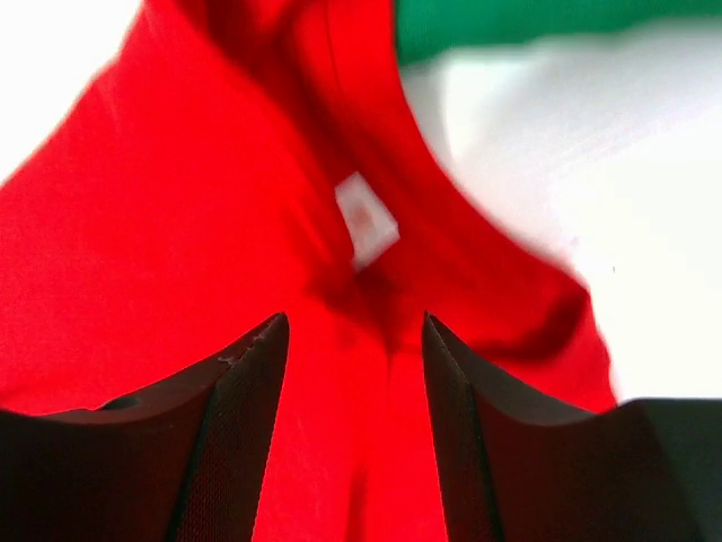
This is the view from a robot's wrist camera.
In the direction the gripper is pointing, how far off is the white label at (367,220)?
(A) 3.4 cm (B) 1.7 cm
A
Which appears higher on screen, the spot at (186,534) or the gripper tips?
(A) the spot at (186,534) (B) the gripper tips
B
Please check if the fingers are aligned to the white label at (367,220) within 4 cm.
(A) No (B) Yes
B
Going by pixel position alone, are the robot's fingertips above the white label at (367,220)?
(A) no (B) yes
A
